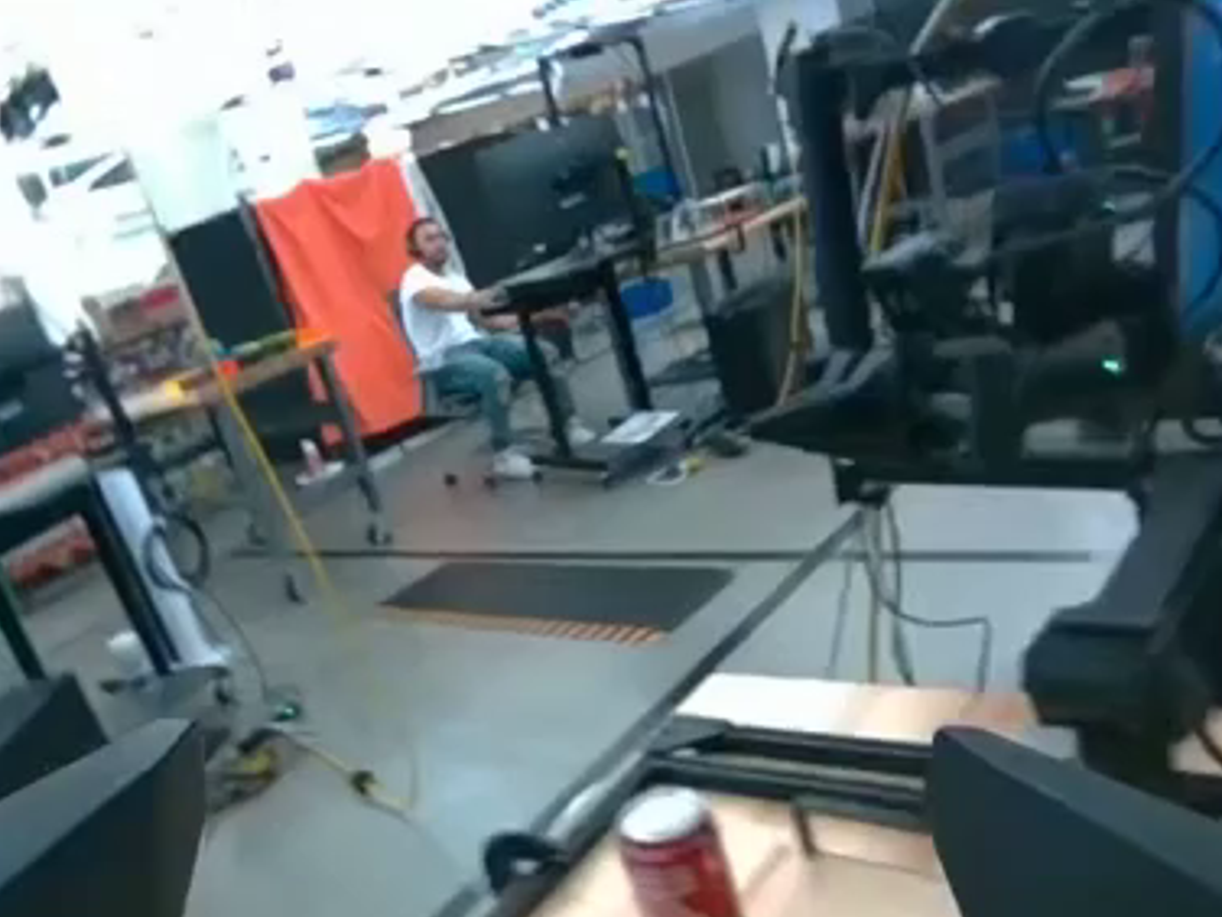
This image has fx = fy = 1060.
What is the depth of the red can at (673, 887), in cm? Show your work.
Actual size: about 5.9 cm
Edges: (639, 899), (729, 870)
Apparent size = sqrt((729 - 639)^2 + (899 - 870)^2) = 95 px
Distance = focal length * actual size / apparent size = 1060 * 5.9 / 95 = 65.8 cm
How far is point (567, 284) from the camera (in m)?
4.455
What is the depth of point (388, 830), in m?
2.762
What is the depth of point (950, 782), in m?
0.104
